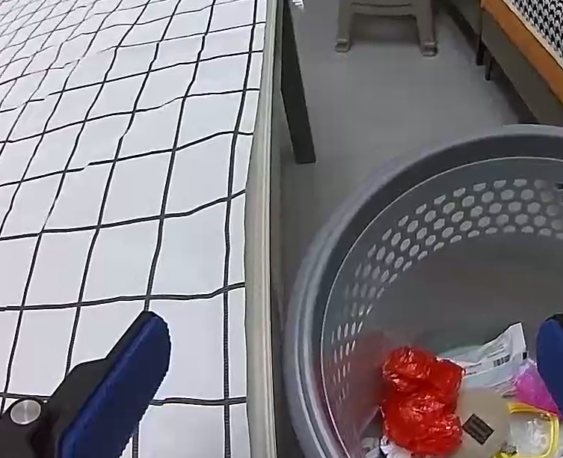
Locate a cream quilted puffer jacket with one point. I can't tell, because I don't see any cream quilted puffer jacket.
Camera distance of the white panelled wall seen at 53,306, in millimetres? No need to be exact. This photo doesn't show any white panelled wall.
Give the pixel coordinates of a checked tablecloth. 18,137
